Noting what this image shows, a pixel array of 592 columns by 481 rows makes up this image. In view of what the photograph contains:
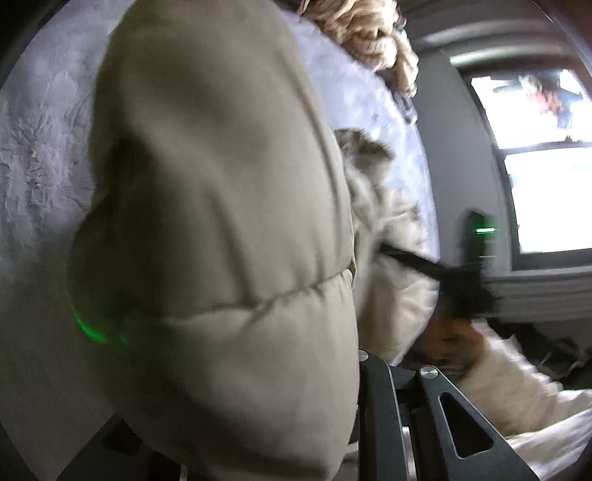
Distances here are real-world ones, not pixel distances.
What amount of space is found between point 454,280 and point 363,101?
0.472 m

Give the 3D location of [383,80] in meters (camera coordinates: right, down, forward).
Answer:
(0.315, -0.631, 0.616)

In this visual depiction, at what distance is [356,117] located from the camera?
422 mm

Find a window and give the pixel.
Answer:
[547, 166]

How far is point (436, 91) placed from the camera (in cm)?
100.3

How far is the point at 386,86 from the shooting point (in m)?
0.619

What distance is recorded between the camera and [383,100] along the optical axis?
0.557m

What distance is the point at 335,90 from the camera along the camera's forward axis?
382 mm

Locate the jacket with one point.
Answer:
(221, 221)

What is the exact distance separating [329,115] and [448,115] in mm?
1222

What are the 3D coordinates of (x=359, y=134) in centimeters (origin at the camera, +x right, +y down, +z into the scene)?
(9.6, -18.3, 31.4)

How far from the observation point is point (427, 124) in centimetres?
110.1

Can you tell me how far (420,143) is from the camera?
747mm

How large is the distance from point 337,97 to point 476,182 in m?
1.030

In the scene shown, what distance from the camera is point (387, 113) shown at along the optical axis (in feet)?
1.808

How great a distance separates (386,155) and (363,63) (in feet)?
1.732
